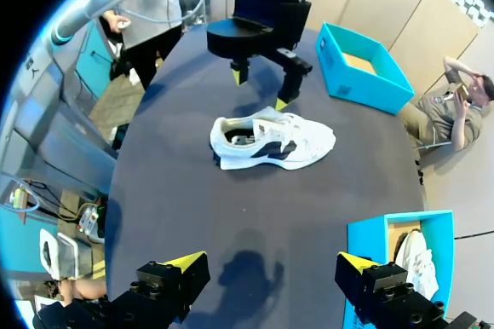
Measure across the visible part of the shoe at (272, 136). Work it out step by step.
Real size ≈ 12.5 cm
Endpoints: (272, 107), (272, 164)
Apparent size = 164 - 107 = 57 px
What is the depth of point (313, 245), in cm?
38.3
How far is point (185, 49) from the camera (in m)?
0.532
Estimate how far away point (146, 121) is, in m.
0.419
